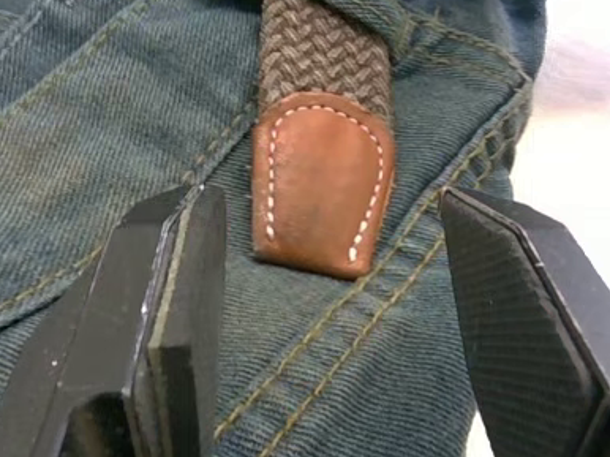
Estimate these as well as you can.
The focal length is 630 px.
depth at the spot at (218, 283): 8.2 cm
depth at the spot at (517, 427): 7.3 cm
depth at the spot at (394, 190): 14.0 cm
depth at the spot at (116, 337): 6.1 cm
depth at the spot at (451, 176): 14.4 cm
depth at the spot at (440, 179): 14.3 cm
